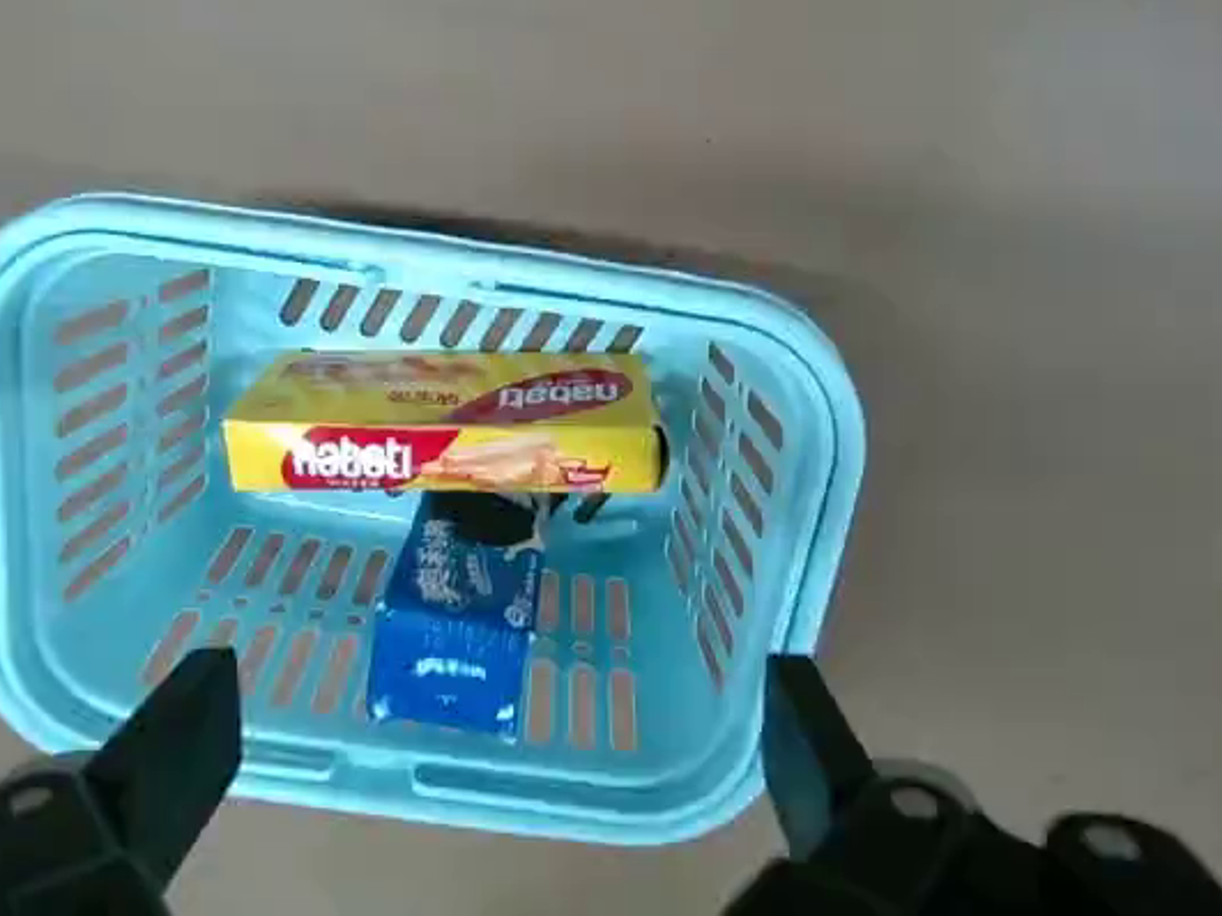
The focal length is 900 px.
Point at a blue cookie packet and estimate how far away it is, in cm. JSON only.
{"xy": [454, 611], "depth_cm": 34.3}
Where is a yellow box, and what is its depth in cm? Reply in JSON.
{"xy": [553, 422], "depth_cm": 40.7}
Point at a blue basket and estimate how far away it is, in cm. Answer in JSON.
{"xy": [113, 318], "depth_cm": 37.7}
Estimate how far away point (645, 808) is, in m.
0.365
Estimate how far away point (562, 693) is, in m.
0.420
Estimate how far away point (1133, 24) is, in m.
0.428
